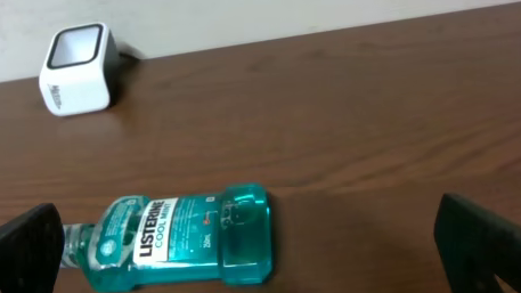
(1) If the white cube-shaped scanner were removed, would the number of items to the left of the gripper, from the camera's view, go down?
Solution: Yes
(2) If paint floods the photo upward from the bottom, does the teal plastic mouthwash bottle near (x=189, y=237) stay clear of it longer than the white cube-shaped scanner?
Solution: No
(3) Suppose the white cube-shaped scanner stays put and the gripper edges left from the camera's view. Does the gap between them shrink?
Solution: Yes
(4) Dragging both straight at the camera, does the white cube-shaped scanner reach it before the teal plastic mouthwash bottle near (x=189, y=237)?
Solution: No
(5) Towing the white cube-shaped scanner and the teal plastic mouthwash bottle near (x=189, y=237) away from the lens together, is the teal plastic mouthwash bottle near (x=189, y=237) the trailing one?
Solution: Yes
(6) In top-left-origin pixel coordinates, is the y of the teal plastic mouthwash bottle near (x=189, y=237) minus the y of the white cube-shaped scanner positive or negative?
Solution: Positive
